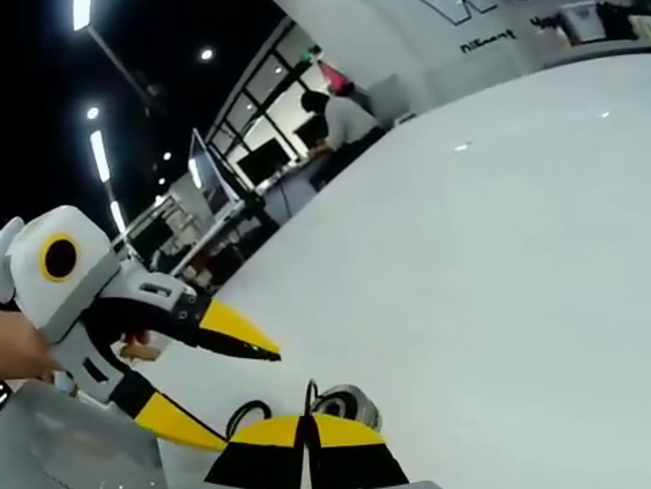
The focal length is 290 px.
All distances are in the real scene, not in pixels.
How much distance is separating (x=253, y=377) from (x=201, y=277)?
3.71m

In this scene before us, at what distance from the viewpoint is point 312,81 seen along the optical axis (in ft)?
10.60

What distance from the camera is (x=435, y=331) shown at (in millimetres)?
168

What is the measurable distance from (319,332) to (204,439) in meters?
0.15

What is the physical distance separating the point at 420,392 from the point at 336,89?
8.528ft

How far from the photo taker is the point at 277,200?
2.32m

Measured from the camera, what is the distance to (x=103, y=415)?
0.757 ft

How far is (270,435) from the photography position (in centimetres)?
7.5

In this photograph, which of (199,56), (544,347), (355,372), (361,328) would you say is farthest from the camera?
(199,56)

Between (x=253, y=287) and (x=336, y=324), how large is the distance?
0.882ft

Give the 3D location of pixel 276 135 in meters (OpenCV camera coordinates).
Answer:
(-0.720, -1.660, 4.072)

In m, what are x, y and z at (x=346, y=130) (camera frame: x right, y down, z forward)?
(0.163, -0.851, 2.008)

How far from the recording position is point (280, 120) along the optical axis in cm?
390.2

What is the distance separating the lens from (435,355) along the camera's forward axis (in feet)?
0.50

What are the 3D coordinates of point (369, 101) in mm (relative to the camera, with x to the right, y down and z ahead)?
(398, -1264, 2287)

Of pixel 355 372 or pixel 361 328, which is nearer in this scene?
pixel 355 372

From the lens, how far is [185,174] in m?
4.70

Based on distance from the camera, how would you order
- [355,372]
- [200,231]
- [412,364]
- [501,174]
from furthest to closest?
[200,231]
[501,174]
[355,372]
[412,364]

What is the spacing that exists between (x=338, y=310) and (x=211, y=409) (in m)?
0.16

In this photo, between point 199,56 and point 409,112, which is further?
point 199,56

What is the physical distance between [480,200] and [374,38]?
7.586 ft

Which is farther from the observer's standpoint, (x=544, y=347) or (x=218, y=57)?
(x=218, y=57)

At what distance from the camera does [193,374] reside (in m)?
0.33
